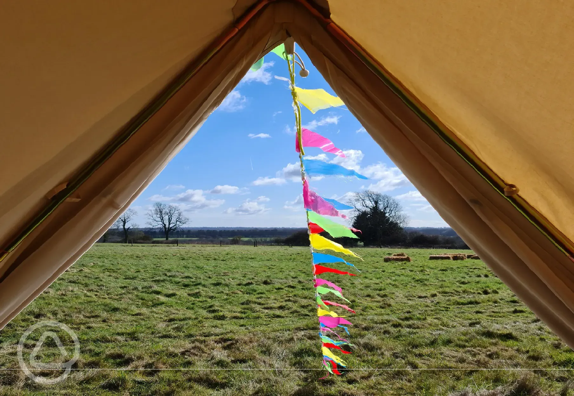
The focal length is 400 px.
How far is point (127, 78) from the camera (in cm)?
194.9
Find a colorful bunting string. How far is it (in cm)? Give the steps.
Position in the image: (319, 219)
Opposite edges: (282, 47), (340, 373)
Apparent size = √((340 - 282)² + (373 - 47)²) = 331 px
True size ≈ 250.0 cm
Depth = focal length × true size / apparent size = 400 × 250.0 / 331 = 302.1 cm
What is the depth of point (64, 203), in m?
1.97
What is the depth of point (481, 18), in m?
1.69
